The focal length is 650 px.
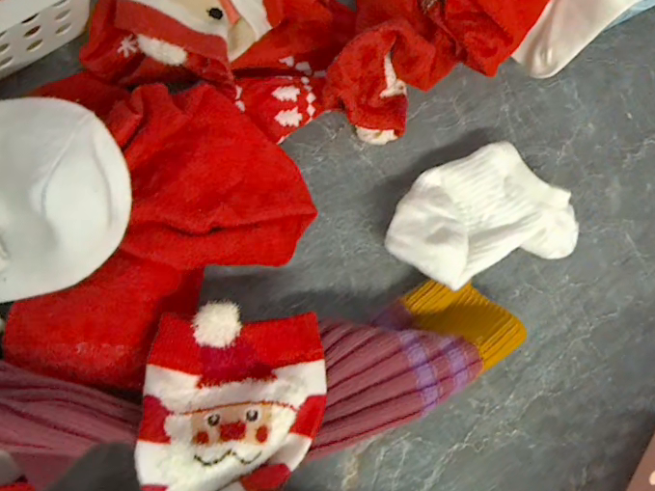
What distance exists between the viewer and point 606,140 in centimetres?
43.2

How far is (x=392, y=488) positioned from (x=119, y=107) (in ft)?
0.73

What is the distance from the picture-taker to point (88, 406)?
11.38 inches

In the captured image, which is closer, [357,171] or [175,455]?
[175,455]

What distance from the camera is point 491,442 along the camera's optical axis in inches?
14.82

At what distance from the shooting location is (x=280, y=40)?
1.143 ft

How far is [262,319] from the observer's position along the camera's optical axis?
1.146 feet

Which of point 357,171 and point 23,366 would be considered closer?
point 23,366

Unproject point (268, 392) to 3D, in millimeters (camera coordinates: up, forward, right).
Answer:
(-57, 309, -23)

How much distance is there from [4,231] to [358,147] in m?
0.18

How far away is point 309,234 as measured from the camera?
36.1 centimetres

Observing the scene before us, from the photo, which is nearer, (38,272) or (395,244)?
(38,272)

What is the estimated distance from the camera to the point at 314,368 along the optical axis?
318 mm

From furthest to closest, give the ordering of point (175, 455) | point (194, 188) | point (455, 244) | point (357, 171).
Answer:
point (357, 171), point (455, 244), point (194, 188), point (175, 455)

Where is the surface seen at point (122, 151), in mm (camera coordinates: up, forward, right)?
(41, 301, -89)

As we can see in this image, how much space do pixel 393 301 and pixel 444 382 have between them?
50 mm

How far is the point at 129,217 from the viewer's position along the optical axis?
0.31 metres

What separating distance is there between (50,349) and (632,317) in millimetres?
332

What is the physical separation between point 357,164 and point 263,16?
0.309ft

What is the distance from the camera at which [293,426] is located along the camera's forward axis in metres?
0.32

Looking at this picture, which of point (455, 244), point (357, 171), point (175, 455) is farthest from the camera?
point (357, 171)

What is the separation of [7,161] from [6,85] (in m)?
0.06

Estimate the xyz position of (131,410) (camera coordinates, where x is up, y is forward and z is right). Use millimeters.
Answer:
(-60, 301, -78)
